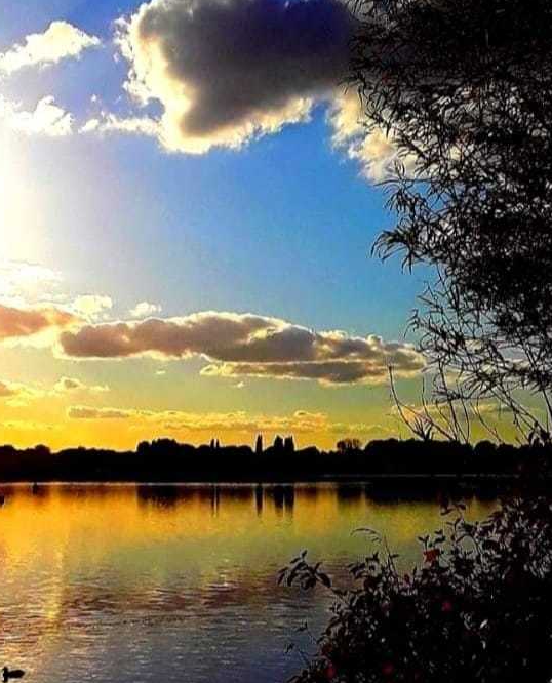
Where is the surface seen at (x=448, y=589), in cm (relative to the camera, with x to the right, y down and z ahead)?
(235, 338, 1470)

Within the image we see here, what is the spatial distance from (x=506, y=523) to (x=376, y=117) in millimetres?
5882

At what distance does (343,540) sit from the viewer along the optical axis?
75.7 metres

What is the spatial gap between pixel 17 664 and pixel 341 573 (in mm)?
22951

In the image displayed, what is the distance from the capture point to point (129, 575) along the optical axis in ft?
191

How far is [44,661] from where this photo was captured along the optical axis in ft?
113

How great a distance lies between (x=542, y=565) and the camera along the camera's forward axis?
14.4m

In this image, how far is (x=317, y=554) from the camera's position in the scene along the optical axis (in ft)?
216

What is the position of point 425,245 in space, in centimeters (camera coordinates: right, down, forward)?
(181, -116, 1331)

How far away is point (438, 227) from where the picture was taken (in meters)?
13.2

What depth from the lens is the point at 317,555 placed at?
65287 millimetres

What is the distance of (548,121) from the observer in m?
11.9

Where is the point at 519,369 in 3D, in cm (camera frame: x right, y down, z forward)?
(281, 34, 1265)

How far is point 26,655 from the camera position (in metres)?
35.6
